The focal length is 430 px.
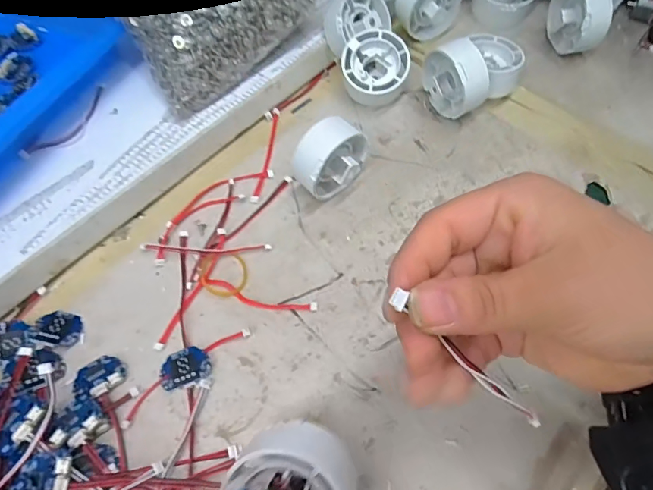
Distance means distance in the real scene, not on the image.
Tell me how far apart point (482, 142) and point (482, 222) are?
0.212m

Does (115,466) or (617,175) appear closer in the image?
(115,466)

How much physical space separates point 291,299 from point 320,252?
0.039m

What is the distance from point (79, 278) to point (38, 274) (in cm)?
2.3

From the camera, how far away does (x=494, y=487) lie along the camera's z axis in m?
0.219

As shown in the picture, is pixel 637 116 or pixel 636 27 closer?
pixel 637 116

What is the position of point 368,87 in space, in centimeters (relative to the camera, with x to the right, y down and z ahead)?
(3.4, -12.4, 33.8)

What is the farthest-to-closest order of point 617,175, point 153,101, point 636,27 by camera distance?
1. point 636,27
2. point 153,101
3. point 617,175

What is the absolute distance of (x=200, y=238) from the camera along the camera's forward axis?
30.8 centimetres

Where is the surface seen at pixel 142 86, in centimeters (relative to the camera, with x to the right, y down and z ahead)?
(-14.5, -12.6, 35.2)

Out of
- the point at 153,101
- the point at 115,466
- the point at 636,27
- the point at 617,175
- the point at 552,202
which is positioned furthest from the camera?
the point at 636,27

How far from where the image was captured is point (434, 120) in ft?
1.143

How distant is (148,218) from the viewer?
0.322m

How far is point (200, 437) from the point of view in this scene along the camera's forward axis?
0.247 meters

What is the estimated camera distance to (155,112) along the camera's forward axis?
13.20 inches

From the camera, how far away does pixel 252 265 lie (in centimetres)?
29.7

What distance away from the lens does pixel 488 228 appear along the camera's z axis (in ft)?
0.483

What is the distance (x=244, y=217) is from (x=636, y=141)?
0.311 metres

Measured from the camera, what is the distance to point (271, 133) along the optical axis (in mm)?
352

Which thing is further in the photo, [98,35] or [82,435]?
[98,35]

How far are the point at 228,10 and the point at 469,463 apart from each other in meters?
0.325

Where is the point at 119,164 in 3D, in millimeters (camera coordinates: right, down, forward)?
(-144, -56, 312)

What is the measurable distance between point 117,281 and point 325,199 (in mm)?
152
